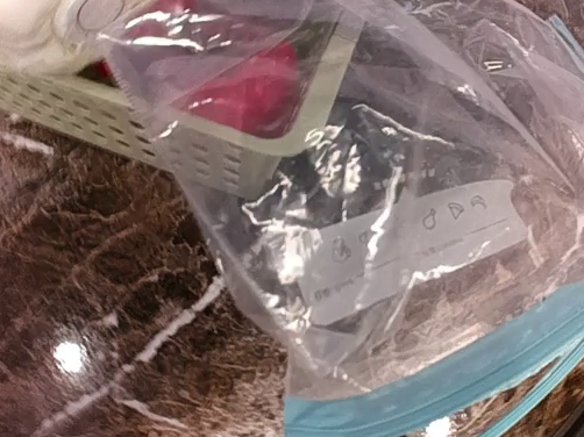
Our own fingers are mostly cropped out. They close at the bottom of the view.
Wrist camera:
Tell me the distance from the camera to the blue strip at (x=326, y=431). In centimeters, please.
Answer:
7.1 centimetres.
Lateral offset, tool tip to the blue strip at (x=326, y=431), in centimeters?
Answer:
Left 0.6 centimetres.
